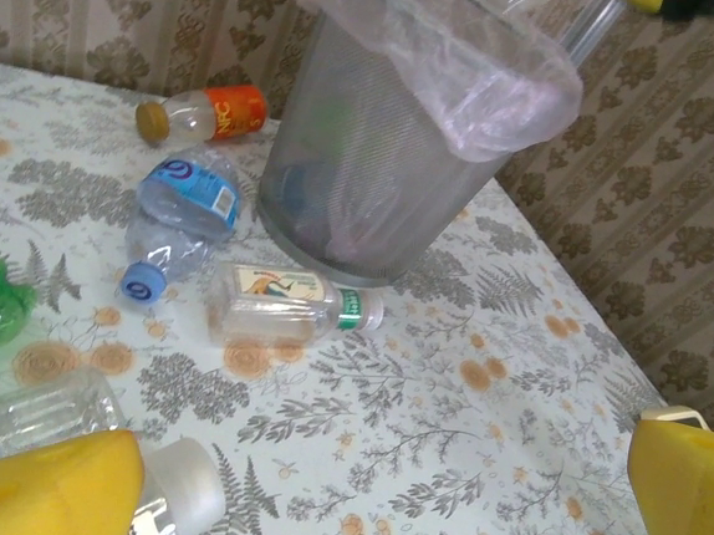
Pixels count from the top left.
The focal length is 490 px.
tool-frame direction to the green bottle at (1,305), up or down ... Down
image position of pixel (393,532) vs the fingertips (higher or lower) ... Lower
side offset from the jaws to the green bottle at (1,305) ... 24.1 cm left
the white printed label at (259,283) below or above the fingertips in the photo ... Above
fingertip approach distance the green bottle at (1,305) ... 19.8 cm
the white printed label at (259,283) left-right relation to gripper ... Left
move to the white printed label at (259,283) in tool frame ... 9.8 cm left; 11.4 cm down; 29.2 cm forward
